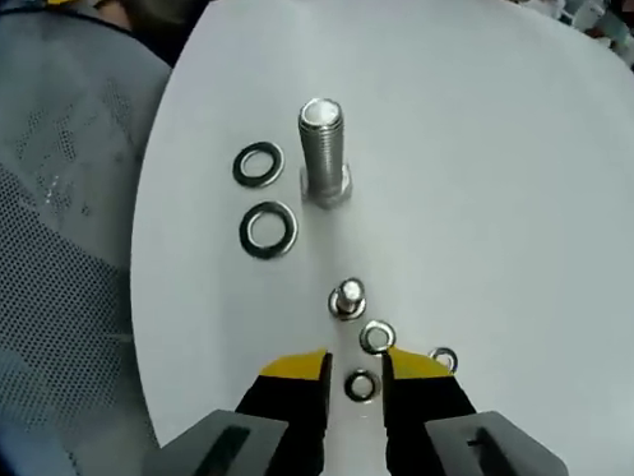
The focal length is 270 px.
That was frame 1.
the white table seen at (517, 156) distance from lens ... 168 millimeters.
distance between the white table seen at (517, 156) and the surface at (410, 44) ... 163 millimeters.
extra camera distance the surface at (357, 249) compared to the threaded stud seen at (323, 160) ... 30 millimeters.
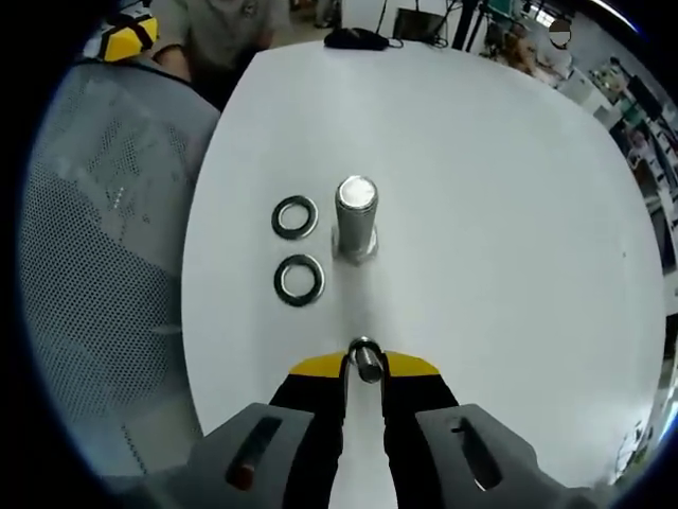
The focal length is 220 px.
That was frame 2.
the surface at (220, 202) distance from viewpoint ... 172 millimeters.
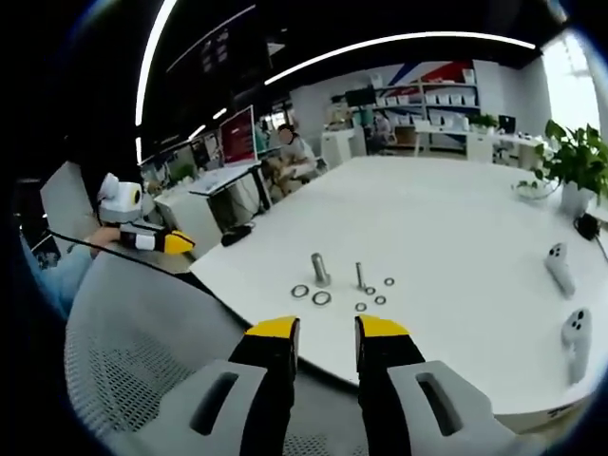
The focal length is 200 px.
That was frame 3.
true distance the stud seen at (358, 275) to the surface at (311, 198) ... 508 millimeters.
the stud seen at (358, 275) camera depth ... 334 millimeters.
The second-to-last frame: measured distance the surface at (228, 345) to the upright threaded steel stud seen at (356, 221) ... 129 millimeters.
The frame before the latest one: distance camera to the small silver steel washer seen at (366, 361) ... 116 millimeters.
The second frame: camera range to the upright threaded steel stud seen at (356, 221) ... 101 millimeters.
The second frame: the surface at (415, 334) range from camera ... 141 millimeters.
